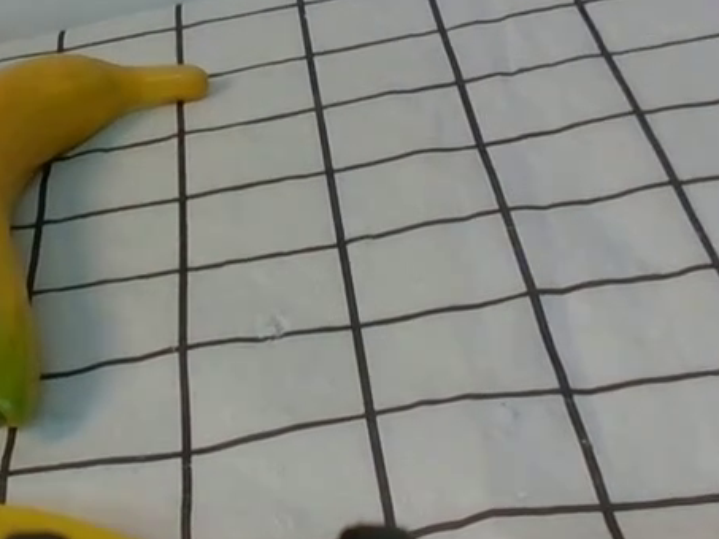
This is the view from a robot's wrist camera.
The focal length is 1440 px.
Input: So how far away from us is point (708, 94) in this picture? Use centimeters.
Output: ~43.7 centimetres
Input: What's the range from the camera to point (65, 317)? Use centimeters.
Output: ~39.4 centimetres
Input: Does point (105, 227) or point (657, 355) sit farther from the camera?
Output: Point (105, 227)
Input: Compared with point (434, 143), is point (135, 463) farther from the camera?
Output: No
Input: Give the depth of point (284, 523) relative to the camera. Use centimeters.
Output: ~31.9 centimetres
